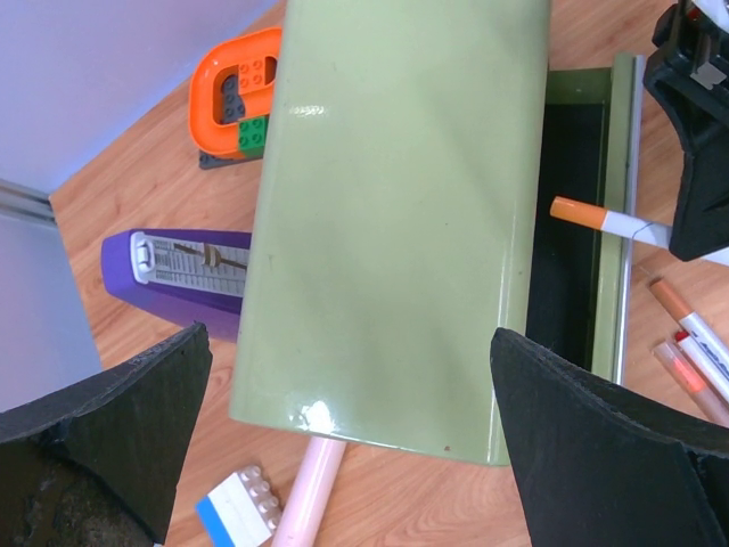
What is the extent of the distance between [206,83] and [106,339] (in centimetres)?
31.0

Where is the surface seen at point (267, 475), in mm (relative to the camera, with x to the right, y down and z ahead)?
(-93, 192, 464)

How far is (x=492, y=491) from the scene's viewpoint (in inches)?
15.39

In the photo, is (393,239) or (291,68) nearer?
(393,239)

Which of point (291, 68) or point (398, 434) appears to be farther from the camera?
point (291, 68)

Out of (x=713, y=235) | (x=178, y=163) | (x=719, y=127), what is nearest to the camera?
(x=719, y=127)

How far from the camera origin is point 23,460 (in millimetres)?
63

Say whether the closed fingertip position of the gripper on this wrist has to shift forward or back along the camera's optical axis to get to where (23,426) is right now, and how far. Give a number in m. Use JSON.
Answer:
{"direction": "back", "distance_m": 0.077}

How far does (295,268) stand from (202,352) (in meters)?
0.12

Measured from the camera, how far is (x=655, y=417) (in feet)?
0.27

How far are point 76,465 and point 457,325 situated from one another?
0.18m

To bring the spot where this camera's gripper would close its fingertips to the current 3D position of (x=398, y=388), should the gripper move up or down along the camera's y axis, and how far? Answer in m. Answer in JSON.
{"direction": "down", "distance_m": 0.036}

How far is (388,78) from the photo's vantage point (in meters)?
0.26

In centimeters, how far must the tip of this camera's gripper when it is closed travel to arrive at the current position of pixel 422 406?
9.7

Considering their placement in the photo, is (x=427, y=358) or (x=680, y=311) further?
(x=680, y=311)

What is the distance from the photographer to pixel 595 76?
0.35 meters

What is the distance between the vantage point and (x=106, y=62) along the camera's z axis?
519mm

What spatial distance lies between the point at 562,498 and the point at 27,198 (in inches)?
28.29

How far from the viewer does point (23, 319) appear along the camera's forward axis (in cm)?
54.1

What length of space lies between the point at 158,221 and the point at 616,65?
0.47 metres

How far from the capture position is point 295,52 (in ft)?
0.91

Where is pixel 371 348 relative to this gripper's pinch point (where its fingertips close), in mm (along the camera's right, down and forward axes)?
(8, 18, 91)

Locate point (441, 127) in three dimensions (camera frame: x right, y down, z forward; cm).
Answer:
(3.8, -7.3, 24.6)

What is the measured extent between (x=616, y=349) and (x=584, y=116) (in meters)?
0.19

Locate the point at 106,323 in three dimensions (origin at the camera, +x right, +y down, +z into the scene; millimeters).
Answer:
(-301, 58, 564)

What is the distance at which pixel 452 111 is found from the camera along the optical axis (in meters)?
0.24

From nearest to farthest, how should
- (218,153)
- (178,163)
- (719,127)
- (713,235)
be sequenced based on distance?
(719,127) < (713,235) < (218,153) < (178,163)
